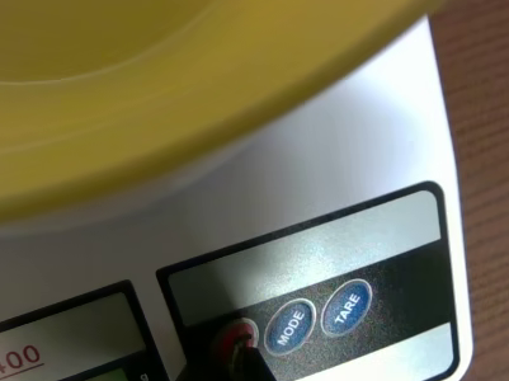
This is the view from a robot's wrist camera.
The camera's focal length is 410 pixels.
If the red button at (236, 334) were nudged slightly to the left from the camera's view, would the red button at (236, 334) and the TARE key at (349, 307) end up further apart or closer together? further apart
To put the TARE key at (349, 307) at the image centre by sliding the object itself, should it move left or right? left
